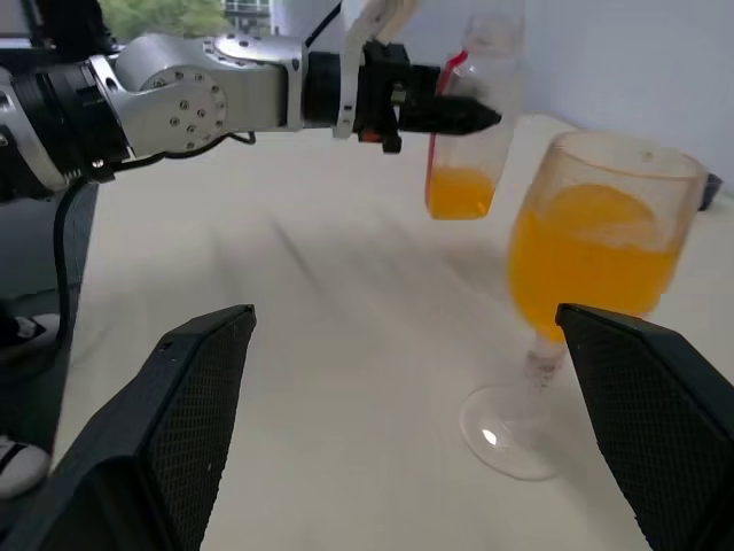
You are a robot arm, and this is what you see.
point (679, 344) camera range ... 7.4 centimetres
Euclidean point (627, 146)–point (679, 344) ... 17.4 centimetres
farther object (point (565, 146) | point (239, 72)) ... point (239, 72)
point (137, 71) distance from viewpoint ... 26.5 centimetres
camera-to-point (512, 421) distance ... 28.6 centimetres
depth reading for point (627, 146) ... 21.4 centimetres
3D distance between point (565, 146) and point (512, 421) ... 17.0 centimetres
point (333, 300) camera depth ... 37.4 centimetres
